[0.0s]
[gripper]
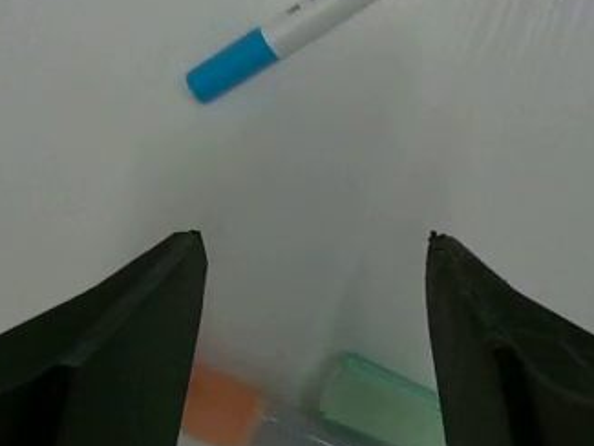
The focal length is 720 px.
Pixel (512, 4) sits 23.2 cm from the camera.
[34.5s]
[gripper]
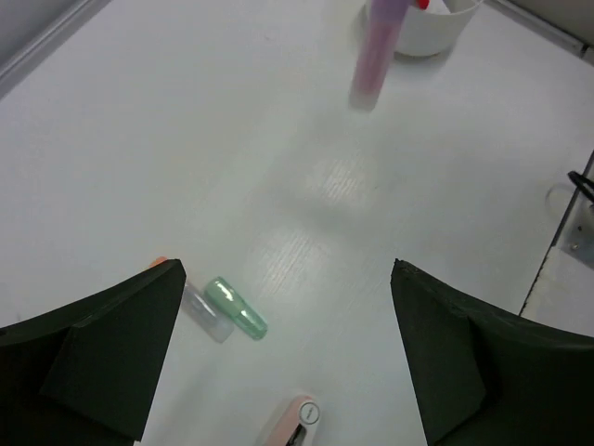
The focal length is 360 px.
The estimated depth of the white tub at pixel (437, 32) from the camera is 47.4 cm.
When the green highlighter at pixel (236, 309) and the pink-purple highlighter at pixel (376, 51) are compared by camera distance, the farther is the green highlighter.
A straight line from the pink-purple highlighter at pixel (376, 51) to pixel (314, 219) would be 22.9 cm long.
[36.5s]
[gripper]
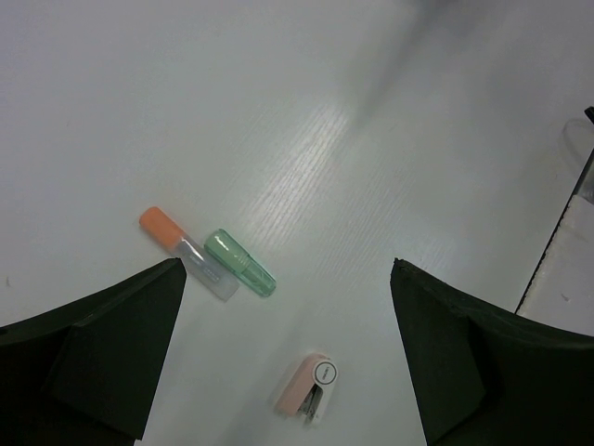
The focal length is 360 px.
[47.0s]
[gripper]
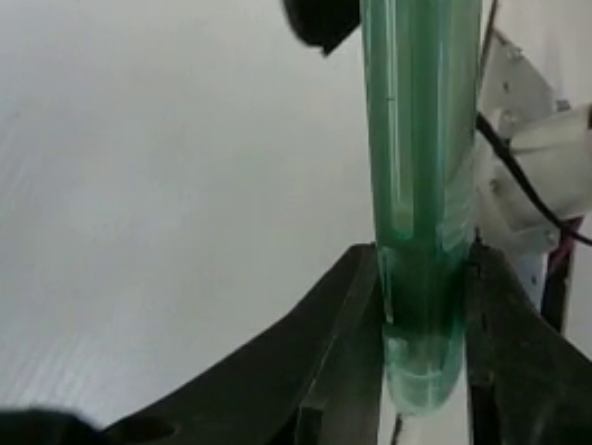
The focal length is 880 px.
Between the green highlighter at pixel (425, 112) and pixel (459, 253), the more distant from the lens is pixel (459, 253).
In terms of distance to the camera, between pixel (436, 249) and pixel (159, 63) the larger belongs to pixel (159, 63).
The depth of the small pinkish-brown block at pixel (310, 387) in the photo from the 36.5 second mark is 34.6 cm.
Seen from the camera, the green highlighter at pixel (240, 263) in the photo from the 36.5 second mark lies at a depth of 36.6 cm.
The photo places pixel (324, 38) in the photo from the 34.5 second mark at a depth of 53.4 cm.
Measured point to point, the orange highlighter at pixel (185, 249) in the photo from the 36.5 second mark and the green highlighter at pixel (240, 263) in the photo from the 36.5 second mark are 5.7 cm apart.
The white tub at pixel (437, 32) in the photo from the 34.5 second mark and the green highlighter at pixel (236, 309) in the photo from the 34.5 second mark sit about 43.4 cm from each other.
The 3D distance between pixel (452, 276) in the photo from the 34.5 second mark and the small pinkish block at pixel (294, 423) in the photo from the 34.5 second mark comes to 25.3 cm.
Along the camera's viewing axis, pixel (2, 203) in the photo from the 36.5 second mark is 35.3 cm out.
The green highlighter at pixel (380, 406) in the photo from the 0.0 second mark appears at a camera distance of 26.1 cm.
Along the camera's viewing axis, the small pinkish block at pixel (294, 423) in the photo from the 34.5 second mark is 37.1 cm out.
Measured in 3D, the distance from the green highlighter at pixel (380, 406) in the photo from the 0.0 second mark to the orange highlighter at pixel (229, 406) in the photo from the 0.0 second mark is 5.4 cm.
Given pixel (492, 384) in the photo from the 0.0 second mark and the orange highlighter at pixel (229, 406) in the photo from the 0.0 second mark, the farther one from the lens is the orange highlighter at pixel (229, 406) in the photo from the 0.0 second mark.
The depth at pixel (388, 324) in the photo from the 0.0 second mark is 26.5 cm.
